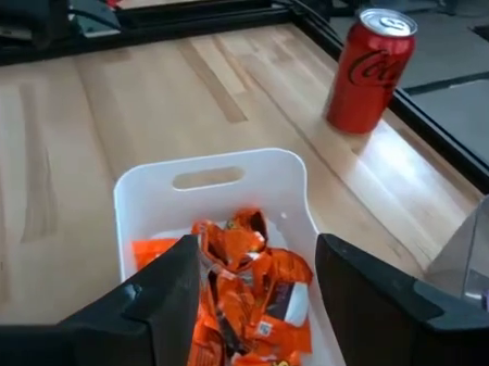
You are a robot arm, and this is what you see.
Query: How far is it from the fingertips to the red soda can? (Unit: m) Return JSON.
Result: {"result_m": 0.302}
